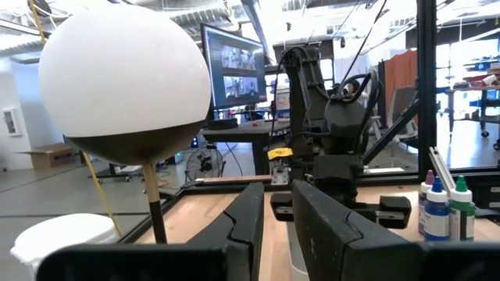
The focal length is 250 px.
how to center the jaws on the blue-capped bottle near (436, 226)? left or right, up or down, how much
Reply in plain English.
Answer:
Translate 28.6 cm right and 20.8 cm down.
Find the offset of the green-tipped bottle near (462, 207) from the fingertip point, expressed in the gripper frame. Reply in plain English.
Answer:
32.4 cm right, 17.6 cm down and 24.4 cm forward.
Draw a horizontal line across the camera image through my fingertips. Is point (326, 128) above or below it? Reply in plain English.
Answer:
In the camera image, point (326, 128) is above the fingertips.
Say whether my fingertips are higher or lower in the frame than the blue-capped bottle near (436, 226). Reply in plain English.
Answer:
The fingertips are higher in the frame.
